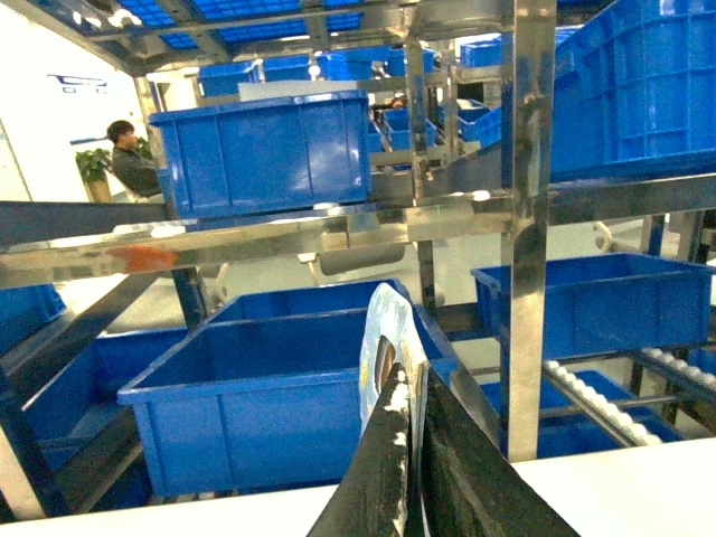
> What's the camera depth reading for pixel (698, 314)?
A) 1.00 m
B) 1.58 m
A) 1.00 m
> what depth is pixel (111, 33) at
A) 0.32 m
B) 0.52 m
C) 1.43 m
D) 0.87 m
D) 0.87 m
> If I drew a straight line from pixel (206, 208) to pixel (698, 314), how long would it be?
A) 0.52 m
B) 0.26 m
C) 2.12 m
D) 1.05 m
D) 1.05 m
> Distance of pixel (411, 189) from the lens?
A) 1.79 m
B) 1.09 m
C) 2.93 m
B) 1.09 m
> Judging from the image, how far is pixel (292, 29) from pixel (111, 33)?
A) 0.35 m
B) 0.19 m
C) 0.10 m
A) 0.35 m
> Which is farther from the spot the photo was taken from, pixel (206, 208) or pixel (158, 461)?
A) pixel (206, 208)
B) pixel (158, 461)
A) pixel (206, 208)
